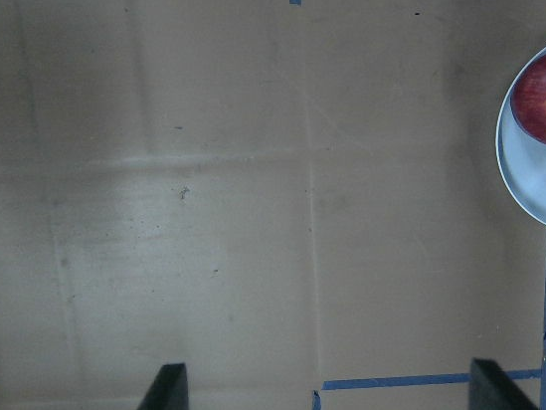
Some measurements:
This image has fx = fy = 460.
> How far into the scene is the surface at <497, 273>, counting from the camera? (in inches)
17.4in
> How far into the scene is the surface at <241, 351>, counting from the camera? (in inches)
18.4in
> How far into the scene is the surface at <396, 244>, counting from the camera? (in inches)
17.4in
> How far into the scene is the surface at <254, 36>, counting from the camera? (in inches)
16.3in
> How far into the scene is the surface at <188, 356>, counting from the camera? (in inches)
18.6in
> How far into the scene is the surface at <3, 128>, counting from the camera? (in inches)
17.3in
